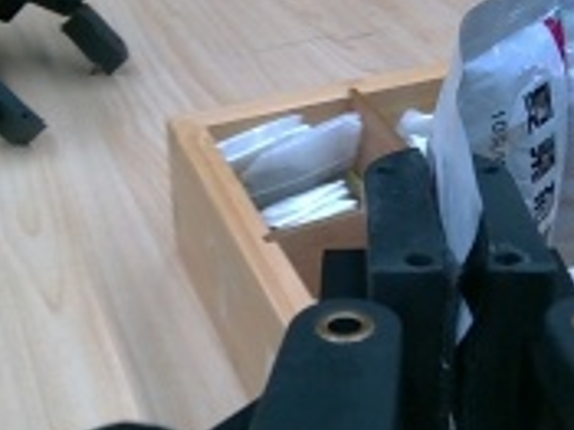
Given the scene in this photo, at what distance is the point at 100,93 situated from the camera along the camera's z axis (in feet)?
1.417

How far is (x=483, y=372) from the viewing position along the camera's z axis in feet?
0.258

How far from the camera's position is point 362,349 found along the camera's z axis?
67 millimetres

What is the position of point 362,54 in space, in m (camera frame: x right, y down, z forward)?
(0.052, -0.111, 0.481)

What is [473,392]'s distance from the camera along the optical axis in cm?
8.0

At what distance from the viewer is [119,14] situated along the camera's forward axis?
0.505m

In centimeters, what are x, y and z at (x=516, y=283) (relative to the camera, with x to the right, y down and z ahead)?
(2.4, 0.7, 7.4)

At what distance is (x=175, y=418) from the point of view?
0.278 m

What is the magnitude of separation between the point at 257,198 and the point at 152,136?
0.129 m

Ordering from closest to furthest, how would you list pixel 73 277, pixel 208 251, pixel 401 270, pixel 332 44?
pixel 401 270 < pixel 208 251 < pixel 73 277 < pixel 332 44

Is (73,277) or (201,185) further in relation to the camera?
(73,277)

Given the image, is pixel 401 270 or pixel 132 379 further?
pixel 132 379

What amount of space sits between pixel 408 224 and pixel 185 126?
21.1 centimetres

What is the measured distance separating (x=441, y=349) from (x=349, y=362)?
1.7 cm

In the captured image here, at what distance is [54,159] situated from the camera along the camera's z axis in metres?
0.386

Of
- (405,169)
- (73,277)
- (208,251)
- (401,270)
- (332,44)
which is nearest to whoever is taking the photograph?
(401,270)

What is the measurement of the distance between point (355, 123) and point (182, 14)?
0.256m

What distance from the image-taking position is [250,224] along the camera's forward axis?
0.808ft

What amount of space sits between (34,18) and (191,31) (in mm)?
106

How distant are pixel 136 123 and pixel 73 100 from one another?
0.142 ft

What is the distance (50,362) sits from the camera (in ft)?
0.967

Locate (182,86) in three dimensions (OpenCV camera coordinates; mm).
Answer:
(-63, -79, 442)

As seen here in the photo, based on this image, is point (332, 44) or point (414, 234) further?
point (332, 44)
